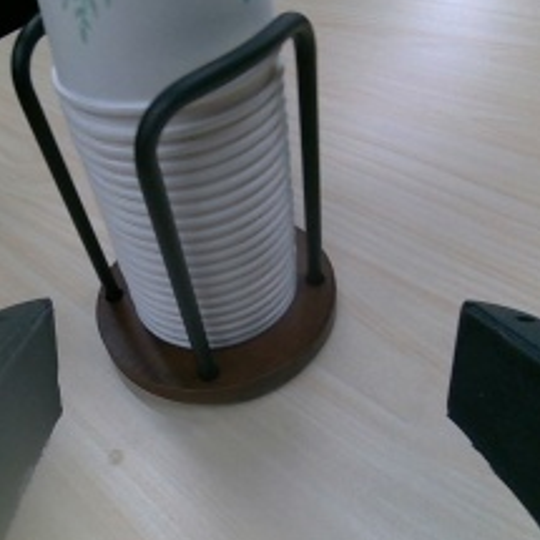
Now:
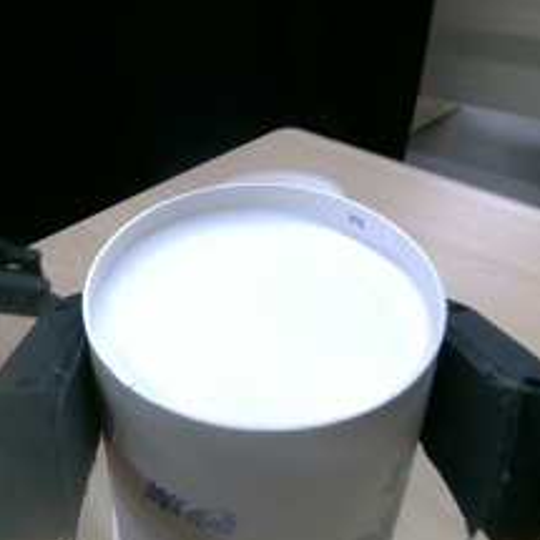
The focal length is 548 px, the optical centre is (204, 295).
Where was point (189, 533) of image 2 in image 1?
moved
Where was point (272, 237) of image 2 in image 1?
out of view
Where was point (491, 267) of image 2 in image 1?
[432, 40]
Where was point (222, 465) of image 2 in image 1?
moved
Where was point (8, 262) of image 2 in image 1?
moved
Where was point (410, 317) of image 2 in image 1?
moved
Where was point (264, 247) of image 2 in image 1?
out of view
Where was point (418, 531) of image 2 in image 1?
[375, 304]
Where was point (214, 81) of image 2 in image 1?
out of view
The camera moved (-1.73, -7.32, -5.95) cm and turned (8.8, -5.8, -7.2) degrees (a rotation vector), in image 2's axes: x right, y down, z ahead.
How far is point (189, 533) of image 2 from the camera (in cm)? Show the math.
Same point in image 1: it moved, so can't triangulate
Estimated depth ≈ 8.0 cm
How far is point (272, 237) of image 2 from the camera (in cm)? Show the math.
Same point in image 1: out of view, so can't triangulate
Estimated depth ≈ 9.6 cm
